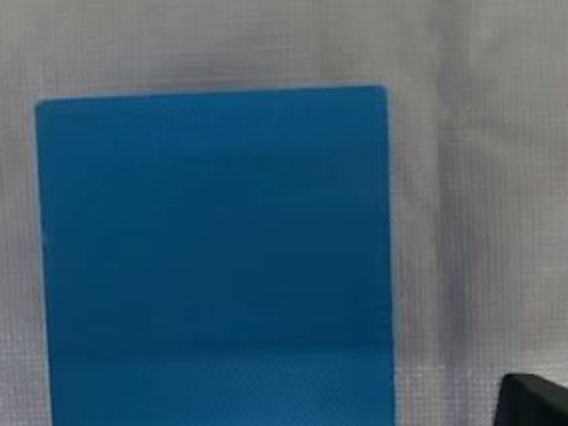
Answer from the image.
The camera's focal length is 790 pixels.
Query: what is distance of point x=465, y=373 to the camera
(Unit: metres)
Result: 0.126 m
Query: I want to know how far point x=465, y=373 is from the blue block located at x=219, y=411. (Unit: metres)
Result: 0.052 m
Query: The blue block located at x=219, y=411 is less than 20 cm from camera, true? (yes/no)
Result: Yes
